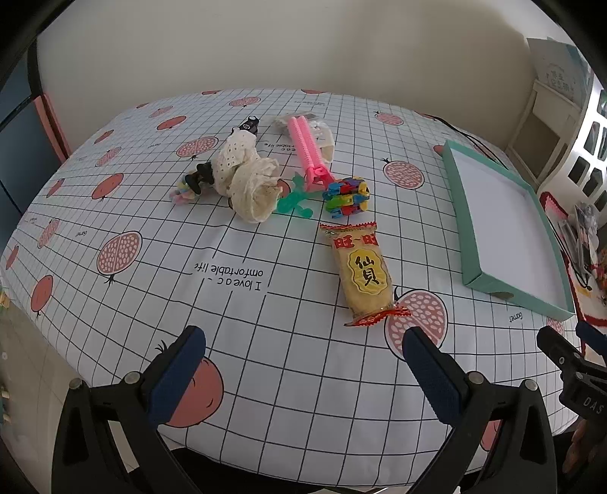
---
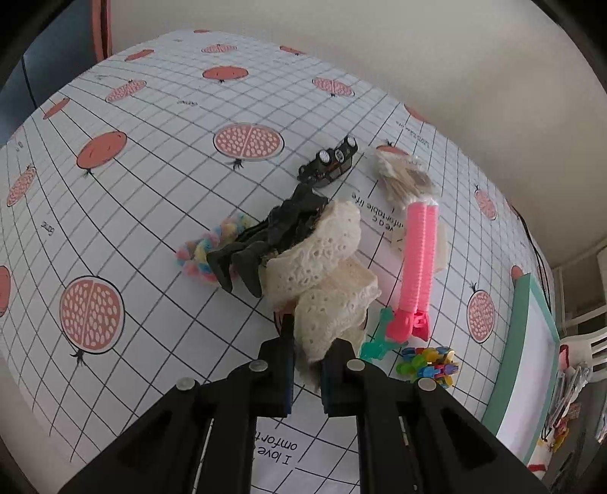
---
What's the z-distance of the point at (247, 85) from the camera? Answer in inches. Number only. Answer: 9.9
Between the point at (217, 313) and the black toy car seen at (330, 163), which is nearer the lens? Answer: point at (217, 313)
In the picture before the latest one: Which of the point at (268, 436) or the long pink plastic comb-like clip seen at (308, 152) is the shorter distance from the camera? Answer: point at (268, 436)
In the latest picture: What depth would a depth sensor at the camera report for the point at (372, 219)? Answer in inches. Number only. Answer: 8.3
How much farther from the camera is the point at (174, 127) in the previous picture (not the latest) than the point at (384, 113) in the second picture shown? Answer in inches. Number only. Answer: 2.9
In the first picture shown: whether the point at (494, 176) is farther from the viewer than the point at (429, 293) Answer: yes
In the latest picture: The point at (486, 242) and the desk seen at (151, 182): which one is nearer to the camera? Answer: desk seen at (151, 182)
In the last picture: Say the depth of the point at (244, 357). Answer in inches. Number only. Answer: 5.6
